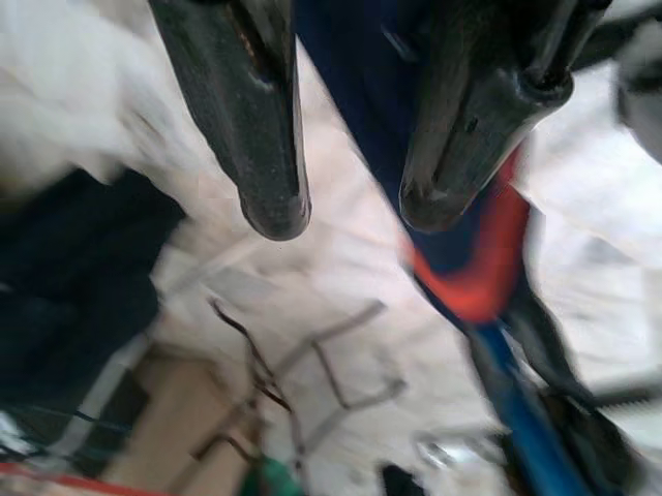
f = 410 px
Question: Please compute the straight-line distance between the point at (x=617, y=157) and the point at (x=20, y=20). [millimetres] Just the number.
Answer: 1336

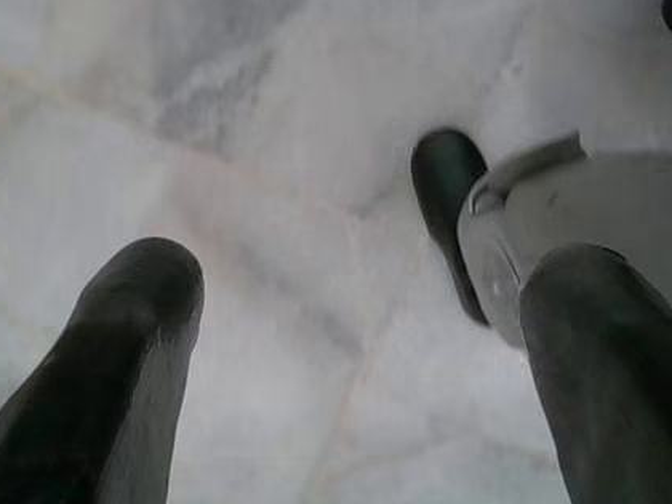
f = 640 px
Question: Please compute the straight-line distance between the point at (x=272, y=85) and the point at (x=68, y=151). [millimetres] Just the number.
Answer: 205

